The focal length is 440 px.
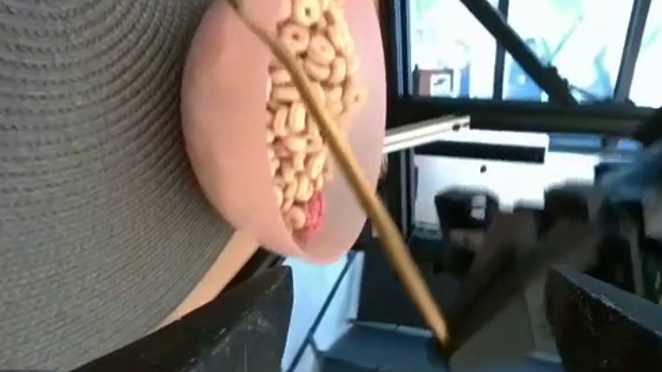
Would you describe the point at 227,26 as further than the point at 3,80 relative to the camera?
Yes

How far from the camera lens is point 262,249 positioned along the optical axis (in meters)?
0.341

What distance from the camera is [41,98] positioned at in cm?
17.7

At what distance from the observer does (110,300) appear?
0.699ft

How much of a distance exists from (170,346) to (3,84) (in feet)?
0.475

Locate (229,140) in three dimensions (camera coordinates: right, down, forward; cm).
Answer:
(-4.3, -2.0, 19.7)

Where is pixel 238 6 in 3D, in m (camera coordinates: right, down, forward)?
(-0.040, -0.078, 0.200)

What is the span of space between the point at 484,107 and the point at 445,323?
42.8 cm

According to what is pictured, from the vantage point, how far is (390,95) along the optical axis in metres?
0.576

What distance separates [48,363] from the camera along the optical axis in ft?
0.614

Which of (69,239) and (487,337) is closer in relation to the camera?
(487,337)

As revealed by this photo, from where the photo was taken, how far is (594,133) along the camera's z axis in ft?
1.625

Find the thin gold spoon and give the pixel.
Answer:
(345,159)

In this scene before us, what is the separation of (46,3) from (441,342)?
7.63 inches

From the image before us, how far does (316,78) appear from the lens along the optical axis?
0.780 ft

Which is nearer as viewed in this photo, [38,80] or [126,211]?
[38,80]

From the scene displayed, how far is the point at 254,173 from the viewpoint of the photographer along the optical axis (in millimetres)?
199

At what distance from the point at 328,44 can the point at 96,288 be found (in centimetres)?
16.2
